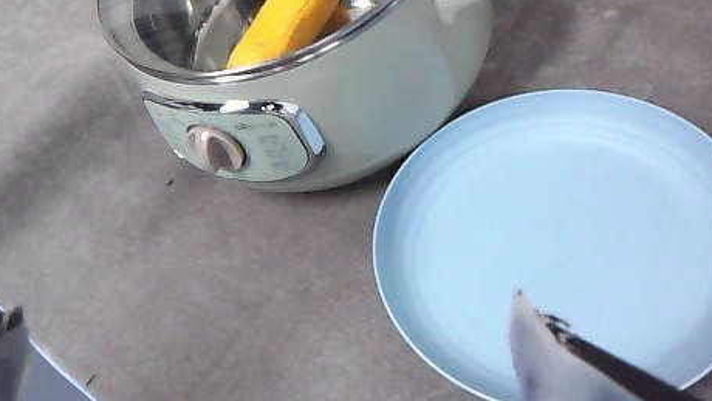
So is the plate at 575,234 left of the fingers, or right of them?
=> Hmm, right.
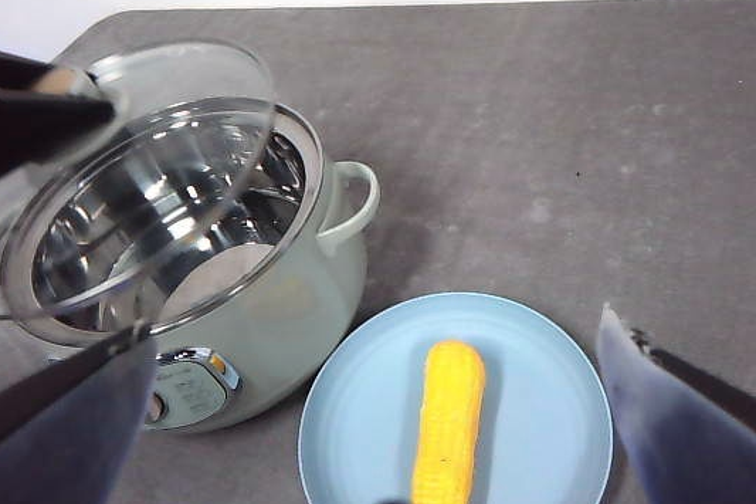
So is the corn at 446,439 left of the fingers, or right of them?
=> Hmm, right.
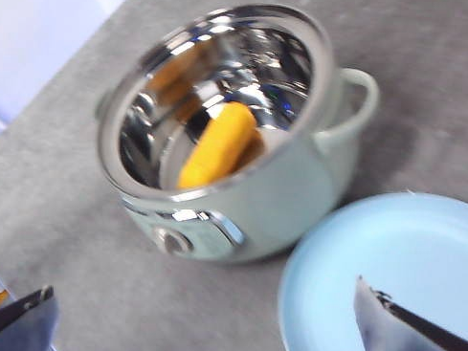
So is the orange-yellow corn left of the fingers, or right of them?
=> Hmm, right.
